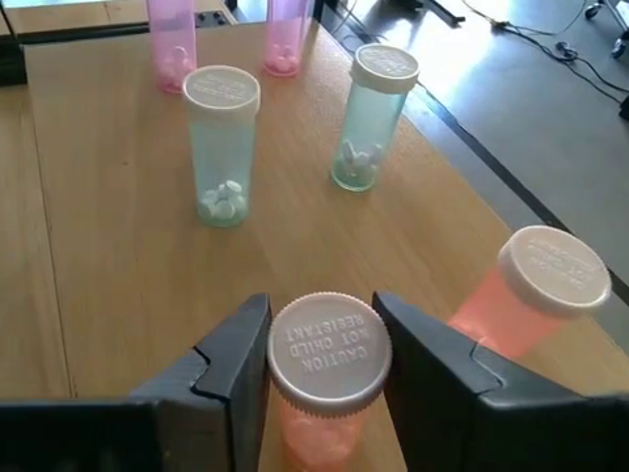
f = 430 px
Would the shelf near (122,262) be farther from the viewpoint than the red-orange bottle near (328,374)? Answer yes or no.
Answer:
yes
